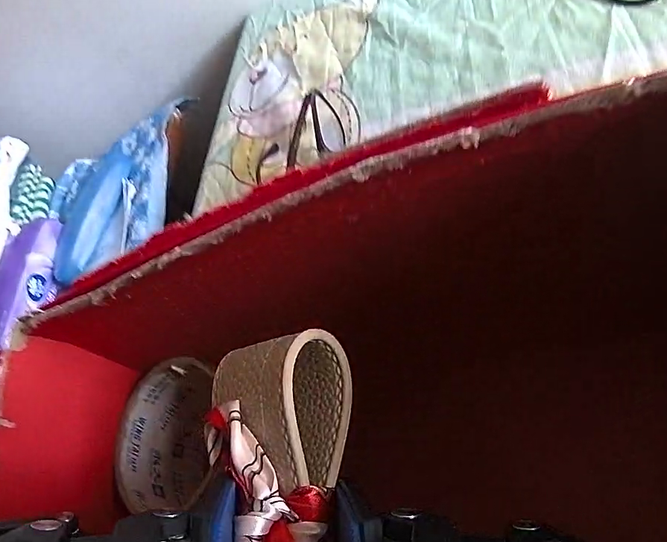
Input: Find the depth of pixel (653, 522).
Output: Around 15.9 cm
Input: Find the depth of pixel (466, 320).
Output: Around 19.9 cm
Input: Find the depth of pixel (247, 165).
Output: Around 40.9 cm
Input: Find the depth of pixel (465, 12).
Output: Around 34.6 cm
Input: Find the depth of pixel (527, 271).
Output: Around 16.8 cm
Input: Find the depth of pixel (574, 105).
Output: Around 10.9 cm
